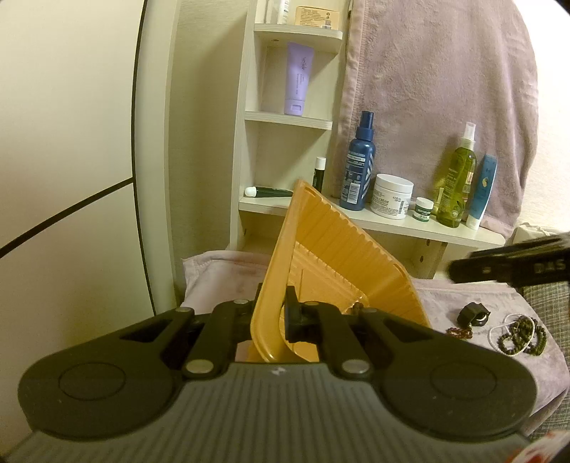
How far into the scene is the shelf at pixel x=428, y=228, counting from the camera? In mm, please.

377 millimeters.

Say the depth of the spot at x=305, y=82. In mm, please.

343 millimeters.

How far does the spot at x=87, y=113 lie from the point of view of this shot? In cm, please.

28.6 centimeters.

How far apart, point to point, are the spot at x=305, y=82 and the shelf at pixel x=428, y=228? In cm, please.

29.4 centimeters.

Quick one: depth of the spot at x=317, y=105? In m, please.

0.405 meters.

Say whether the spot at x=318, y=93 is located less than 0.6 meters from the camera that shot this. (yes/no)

Yes.

